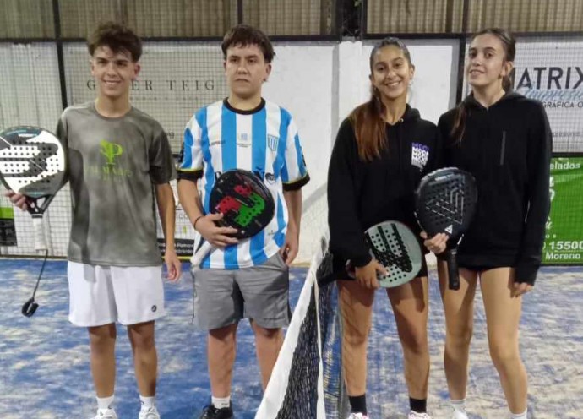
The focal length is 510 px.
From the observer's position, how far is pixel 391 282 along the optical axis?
2174mm

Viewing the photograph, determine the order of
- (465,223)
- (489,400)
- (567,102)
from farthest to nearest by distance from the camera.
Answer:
(567,102) > (489,400) > (465,223)

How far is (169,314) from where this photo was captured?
13.1 feet

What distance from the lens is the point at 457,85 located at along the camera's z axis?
16.2 ft

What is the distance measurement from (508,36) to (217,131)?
4.13 feet

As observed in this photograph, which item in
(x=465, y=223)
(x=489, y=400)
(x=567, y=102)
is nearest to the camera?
(x=465, y=223)

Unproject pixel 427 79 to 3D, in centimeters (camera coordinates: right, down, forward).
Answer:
(133, -127, 495)

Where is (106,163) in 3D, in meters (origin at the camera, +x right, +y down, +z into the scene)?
(-0.80, -0.20, 2.20)

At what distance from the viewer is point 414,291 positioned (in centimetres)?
221

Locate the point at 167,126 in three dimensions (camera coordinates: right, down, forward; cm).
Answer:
(-128, -86, 524)

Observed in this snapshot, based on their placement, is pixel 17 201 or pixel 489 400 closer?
pixel 17 201

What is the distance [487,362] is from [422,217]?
163cm

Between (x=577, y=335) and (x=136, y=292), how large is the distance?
3038mm

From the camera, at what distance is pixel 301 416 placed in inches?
66.2

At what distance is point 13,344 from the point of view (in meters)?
3.46

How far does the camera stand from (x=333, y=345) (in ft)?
10.3

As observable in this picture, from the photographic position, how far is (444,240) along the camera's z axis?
2.03 meters

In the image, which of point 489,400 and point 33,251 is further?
point 33,251

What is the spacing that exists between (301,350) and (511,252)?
984mm

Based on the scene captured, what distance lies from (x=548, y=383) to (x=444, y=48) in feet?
10.6

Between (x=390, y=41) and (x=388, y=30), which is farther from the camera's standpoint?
(x=388, y=30)

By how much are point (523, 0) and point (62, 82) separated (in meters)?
4.65

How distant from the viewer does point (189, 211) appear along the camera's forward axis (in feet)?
7.41
